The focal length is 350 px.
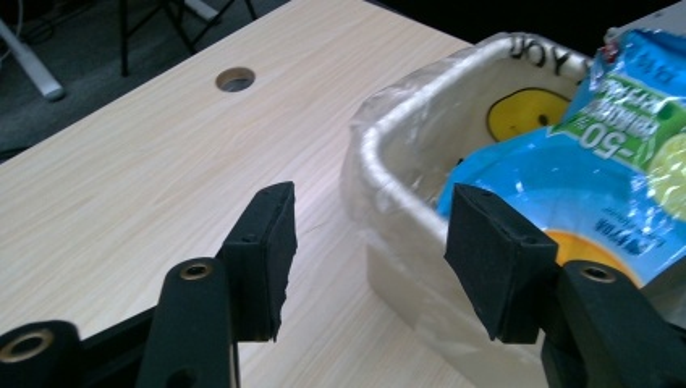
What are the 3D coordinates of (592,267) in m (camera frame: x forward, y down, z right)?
(0.070, 0.015, 0.050)

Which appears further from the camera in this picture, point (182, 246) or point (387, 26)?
point (387, 26)

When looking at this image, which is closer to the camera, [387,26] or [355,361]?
[355,361]

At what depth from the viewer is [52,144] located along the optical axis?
0.377 meters

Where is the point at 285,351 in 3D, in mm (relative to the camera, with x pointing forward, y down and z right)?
(255, 116, -41)

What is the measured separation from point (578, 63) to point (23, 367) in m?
0.263

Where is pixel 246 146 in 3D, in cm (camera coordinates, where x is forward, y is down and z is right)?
(37.1, -5.0, -10.0)

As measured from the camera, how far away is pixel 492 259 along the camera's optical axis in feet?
0.265

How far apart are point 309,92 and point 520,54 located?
25.1cm

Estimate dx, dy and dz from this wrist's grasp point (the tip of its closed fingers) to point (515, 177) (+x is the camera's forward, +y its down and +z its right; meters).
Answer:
(0.057, -0.015, 0.074)

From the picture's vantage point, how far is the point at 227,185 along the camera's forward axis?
1.120ft

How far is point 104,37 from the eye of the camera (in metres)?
1.598

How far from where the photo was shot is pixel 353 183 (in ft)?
0.544

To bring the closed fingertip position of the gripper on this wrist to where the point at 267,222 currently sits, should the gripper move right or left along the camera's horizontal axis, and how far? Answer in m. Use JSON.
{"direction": "left", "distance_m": 0.028}

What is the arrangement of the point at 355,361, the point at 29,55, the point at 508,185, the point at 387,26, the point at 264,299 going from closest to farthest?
the point at 264,299 < the point at 508,185 < the point at 355,361 < the point at 387,26 < the point at 29,55

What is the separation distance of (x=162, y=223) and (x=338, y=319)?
182 mm

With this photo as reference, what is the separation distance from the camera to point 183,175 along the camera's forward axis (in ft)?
1.147

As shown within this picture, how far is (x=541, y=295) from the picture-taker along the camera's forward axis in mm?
74

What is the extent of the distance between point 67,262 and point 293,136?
9.20 inches

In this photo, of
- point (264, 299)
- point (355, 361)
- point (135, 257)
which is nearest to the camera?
point (264, 299)

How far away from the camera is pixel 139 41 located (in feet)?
5.155

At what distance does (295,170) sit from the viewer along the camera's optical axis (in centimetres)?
35.1

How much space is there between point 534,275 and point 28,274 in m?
0.378

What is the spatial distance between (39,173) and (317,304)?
319 millimetres

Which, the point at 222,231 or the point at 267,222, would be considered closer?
the point at 267,222

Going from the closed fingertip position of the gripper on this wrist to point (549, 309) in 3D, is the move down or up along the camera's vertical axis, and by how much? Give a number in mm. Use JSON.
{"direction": "down", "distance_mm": 18}

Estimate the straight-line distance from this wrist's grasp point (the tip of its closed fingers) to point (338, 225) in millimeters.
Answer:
202
